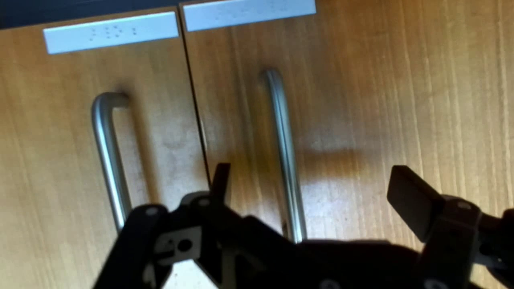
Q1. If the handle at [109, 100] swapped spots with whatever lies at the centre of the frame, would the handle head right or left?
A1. right

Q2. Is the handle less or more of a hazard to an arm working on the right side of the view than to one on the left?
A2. less

